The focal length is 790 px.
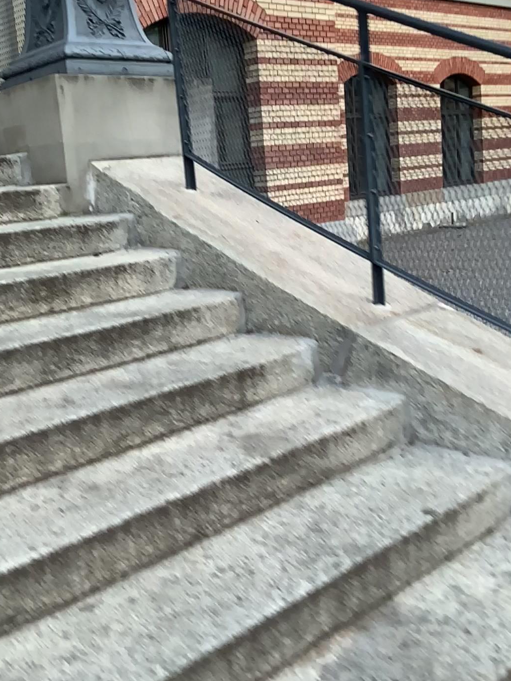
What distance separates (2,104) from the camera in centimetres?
359

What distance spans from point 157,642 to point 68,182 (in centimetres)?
226

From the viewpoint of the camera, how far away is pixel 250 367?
239 centimetres

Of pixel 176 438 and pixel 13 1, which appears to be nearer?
pixel 176 438

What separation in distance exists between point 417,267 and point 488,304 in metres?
0.26

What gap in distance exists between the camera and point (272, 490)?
6.69 ft

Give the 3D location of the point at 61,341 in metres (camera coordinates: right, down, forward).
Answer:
(-0.60, 0.00, 2.42)

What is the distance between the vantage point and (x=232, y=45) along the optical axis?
3001mm

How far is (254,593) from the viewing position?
65.6 inches

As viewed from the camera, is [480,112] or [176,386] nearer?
[176,386]

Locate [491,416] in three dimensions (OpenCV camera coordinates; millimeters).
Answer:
(665, 211, 2259)

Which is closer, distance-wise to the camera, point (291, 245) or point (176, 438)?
point (176, 438)

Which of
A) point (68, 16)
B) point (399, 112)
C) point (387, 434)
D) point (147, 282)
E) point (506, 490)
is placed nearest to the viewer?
point (506, 490)

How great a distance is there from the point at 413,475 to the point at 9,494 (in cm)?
105

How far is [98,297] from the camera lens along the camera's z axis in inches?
106

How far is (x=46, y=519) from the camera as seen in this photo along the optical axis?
1.71 m

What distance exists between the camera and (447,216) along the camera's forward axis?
8.21 ft

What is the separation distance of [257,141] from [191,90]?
0.45 m

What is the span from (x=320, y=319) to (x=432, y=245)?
432 mm

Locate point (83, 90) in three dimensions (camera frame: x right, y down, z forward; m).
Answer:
(-0.75, -1.09, 3.34)

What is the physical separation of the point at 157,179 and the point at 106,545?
1951 mm

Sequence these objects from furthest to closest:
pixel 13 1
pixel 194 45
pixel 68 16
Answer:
pixel 13 1 → pixel 68 16 → pixel 194 45

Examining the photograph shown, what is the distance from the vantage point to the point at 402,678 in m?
1.58
